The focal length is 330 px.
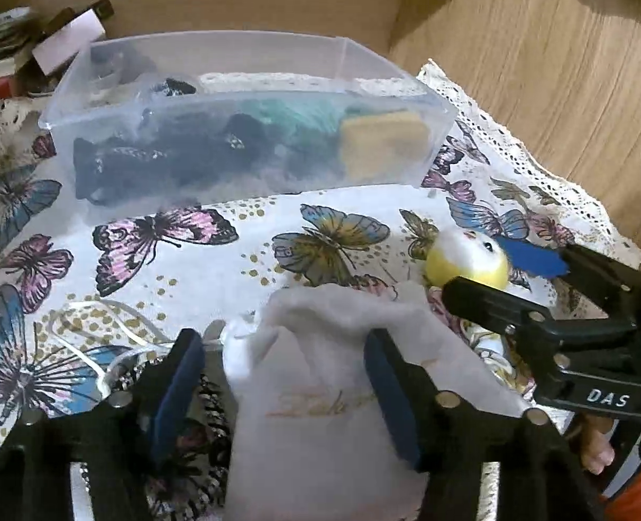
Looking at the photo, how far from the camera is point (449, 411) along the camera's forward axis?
0.07 metres

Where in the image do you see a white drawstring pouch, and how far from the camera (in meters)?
[312, 430], 0.093 meters

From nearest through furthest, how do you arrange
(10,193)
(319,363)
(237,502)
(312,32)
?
(237,502)
(319,363)
(10,193)
(312,32)

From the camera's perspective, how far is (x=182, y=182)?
6.32 inches

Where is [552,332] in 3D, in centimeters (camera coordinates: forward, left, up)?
(10.2, -9.3, -2.8)

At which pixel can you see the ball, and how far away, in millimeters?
(465, 258), 154 millimeters

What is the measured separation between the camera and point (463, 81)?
36.9 cm

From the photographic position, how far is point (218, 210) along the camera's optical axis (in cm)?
17.8

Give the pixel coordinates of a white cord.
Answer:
(90, 335)

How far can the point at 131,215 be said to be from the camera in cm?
15.9

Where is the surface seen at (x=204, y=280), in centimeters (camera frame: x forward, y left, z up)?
(14.6, 5.4, -1.0)

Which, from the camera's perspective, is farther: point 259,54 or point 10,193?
point 259,54

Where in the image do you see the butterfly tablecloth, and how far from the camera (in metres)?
(158, 240), 0.154 metres

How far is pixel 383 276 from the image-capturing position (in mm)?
176

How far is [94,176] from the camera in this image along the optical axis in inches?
5.10

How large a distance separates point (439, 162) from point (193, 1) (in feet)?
1.09

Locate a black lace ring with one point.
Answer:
(200, 446)

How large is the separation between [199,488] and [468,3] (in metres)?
0.54

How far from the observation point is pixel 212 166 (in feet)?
0.53

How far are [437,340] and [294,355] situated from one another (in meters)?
0.05

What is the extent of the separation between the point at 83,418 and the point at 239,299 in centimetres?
9.3

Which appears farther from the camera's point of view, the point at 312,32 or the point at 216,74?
the point at 312,32
